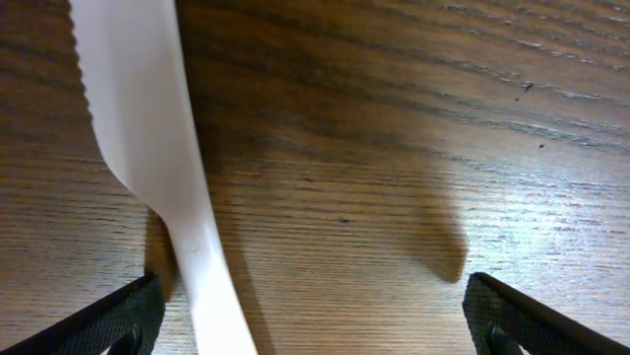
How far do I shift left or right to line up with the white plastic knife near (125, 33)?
My estimate is 37 millimetres to the left.
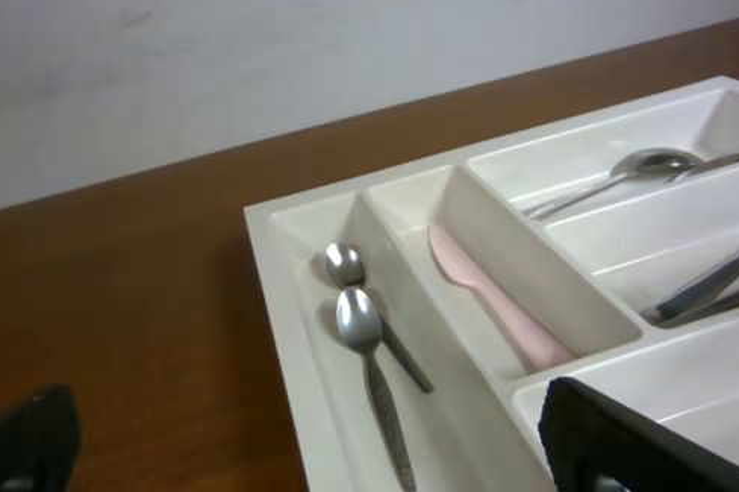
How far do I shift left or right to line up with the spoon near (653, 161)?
My estimate is 284 millimetres to the right.
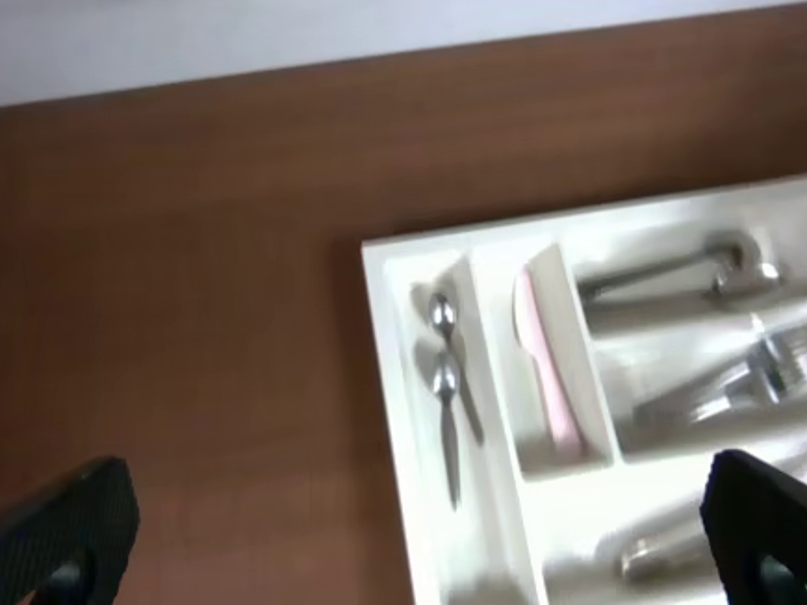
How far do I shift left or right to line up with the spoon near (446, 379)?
My estimate is 18 millimetres to the right.
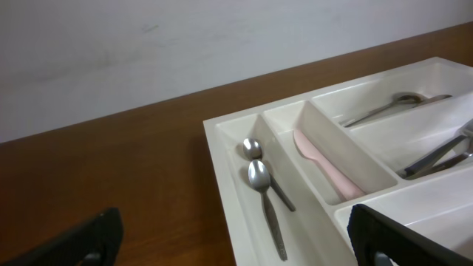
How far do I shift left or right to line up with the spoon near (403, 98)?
My estimate is 284 millimetres to the right.
